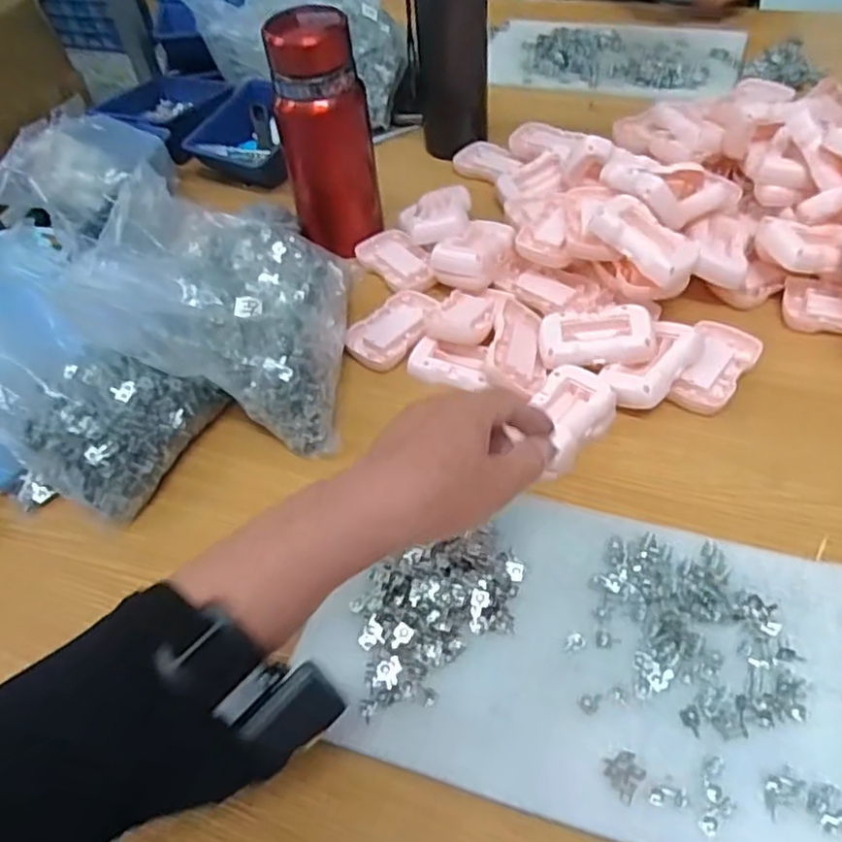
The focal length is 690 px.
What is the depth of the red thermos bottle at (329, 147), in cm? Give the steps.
Edges: (304, 6), (343, 258)
True span ≈ 23.5 cm
Span in pixels = √((343 − 304)² + (258 − 6)²) = 255 px
Distance from the camera = focal length × true span ÷ span in pixels = 690 × 23.5 ÷ 255 = 63.6 cm
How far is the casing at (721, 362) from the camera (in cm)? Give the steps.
Edges: (732, 326), (700, 414)
True span ≈ 7.3 cm
Span in pixels = √((732 − 700)² + (414 − 326)²) = 94 px
Distance from the camera = focal length × true span ÷ span in pixels = 690 × 7.3 ÷ 94 = 53.6 cm
